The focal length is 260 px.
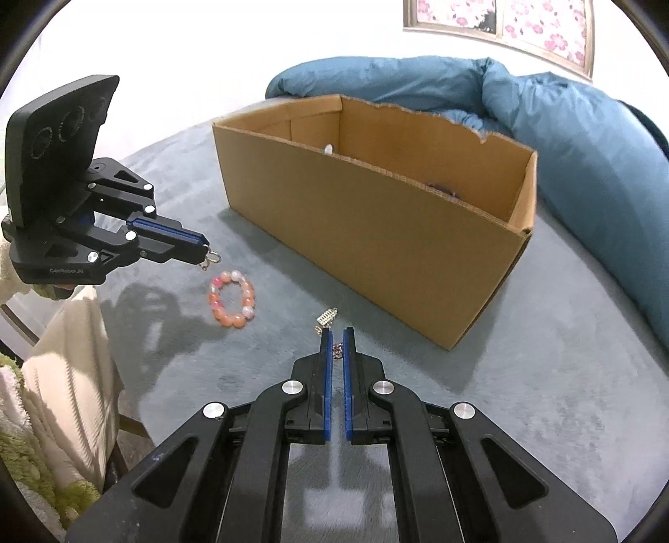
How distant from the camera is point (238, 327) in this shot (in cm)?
18.1

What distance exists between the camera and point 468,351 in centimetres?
17.3

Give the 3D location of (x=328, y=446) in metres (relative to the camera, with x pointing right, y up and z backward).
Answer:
(-0.008, -0.099, -0.127)

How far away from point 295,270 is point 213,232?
0.379 feet

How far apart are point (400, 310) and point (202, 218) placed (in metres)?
0.252

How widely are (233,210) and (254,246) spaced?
0.270 feet

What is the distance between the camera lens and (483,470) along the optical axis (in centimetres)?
4.2

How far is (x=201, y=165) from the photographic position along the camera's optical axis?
0.391 metres

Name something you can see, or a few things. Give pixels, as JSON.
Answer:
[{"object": "chain", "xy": [338, 351]}]

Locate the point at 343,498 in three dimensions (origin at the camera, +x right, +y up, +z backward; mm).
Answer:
(1, -123, -104)

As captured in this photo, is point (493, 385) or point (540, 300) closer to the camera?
point (493, 385)

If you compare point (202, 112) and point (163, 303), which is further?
point (202, 112)

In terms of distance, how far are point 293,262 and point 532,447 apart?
0.251 metres

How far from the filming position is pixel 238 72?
112.8 centimetres

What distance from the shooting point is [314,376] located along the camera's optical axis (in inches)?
3.44

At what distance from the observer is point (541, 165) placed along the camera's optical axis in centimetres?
27.9

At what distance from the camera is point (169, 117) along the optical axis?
1.008m

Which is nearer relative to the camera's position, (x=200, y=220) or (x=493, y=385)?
(x=493, y=385)
